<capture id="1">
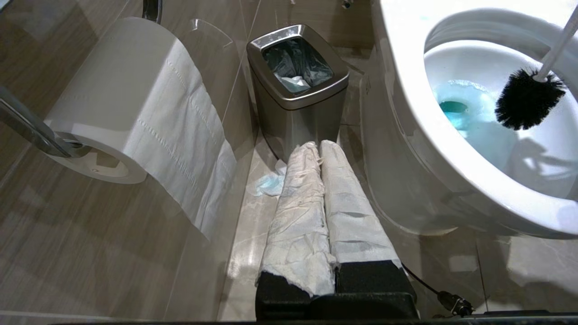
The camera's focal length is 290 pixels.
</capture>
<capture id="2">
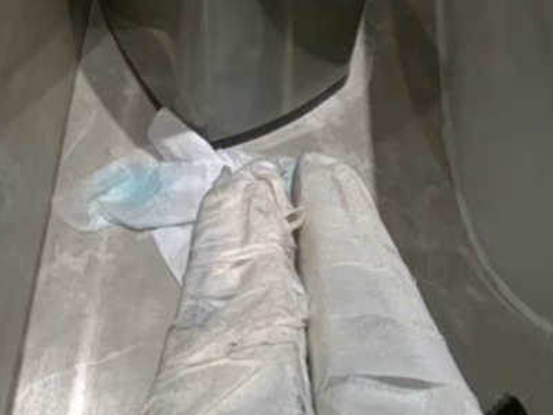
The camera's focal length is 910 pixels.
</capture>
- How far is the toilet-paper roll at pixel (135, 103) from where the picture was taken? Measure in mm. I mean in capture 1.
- 186 millimetres
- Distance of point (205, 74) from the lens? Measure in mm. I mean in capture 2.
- 692 millimetres
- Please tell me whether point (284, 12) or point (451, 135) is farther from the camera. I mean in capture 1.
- Point (284, 12)
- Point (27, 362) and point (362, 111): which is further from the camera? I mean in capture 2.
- Point (362, 111)
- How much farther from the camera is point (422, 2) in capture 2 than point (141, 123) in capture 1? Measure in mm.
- 701 millimetres
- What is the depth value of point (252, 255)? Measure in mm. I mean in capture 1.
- 742 millimetres
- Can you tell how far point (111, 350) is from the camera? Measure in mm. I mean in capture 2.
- 724 millimetres
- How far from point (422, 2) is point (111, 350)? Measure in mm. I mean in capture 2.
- 448 millimetres
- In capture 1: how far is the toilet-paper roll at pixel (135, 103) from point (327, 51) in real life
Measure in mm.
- 575 millimetres
